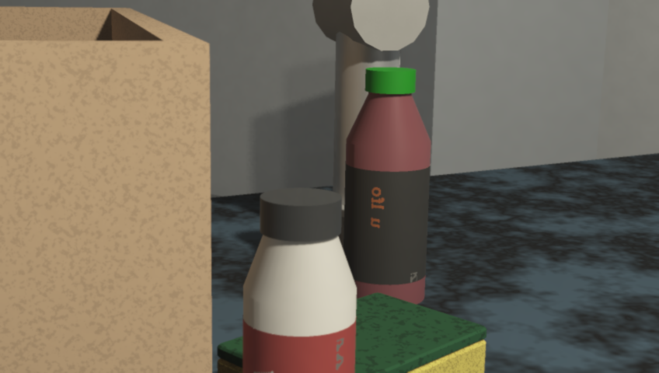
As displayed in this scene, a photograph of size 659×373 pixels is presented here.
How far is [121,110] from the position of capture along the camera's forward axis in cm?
30.9

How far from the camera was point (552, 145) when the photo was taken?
205.3 centimetres

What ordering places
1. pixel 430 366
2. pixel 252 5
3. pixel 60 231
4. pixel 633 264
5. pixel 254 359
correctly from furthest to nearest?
pixel 252 5, pixel 633 264, pixel 430 366, pixel 254 359, pixel 60 231

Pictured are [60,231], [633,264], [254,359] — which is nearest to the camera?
[60,231]

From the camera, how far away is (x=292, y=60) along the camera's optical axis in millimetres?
3443

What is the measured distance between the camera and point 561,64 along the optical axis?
2020 millimetres

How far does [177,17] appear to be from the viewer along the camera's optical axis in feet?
12.14

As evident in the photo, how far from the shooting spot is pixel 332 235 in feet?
1.11

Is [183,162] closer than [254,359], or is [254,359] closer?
[183,162]

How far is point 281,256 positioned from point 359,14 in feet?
1.06

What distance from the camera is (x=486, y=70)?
192.4cm

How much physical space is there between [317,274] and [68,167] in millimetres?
93

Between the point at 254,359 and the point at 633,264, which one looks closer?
the point at 254,359

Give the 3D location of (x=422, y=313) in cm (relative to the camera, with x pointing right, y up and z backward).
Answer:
(4.7, -6.4, -47.5)

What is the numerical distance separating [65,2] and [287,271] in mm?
3937

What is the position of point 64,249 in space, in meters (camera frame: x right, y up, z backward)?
(-0.088, -0.021, -0.314)

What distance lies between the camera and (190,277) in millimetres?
327

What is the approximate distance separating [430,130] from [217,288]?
52.65 inches

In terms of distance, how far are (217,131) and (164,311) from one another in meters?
3.39

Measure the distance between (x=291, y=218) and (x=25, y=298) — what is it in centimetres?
9.4

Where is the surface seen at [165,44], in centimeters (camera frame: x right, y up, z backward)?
(-5.4, 4.7, -30.9)

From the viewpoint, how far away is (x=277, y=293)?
13.10 inches
